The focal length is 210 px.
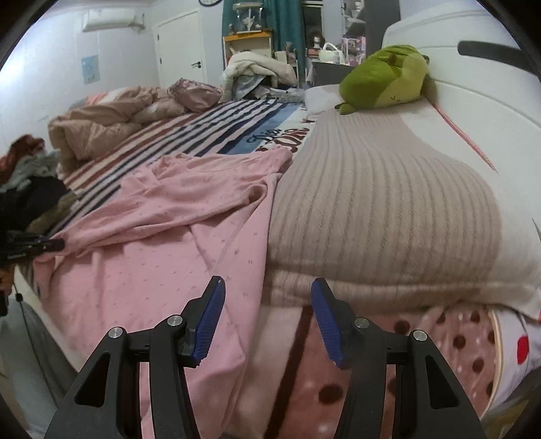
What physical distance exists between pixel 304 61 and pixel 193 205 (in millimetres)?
2877

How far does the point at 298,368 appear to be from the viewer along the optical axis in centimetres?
13.9

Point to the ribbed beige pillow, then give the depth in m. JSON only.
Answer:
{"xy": [381, 210], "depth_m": 0.164}

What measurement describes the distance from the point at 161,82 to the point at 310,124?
3.492 m

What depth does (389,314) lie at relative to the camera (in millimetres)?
162

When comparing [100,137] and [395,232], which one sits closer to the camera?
[395,232]

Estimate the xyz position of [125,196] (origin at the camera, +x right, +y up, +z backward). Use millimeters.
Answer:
(-260, 61, -320)

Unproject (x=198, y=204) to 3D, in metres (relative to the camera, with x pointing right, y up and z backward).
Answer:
(-0.106, 0.039, -0.313)

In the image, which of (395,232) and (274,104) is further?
(274,104)

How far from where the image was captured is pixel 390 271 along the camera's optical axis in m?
0.151

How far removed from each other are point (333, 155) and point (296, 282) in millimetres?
169

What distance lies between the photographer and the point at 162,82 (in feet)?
8.461

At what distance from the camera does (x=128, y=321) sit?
168 mm

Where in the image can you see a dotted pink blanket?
(439, 338)

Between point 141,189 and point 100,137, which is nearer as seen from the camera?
point 141,189

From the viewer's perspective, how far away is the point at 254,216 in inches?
9.01

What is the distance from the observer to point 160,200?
12.51 inches

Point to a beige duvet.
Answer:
(98,131)

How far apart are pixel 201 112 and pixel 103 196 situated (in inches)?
32.11

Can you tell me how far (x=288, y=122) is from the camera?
0.692m
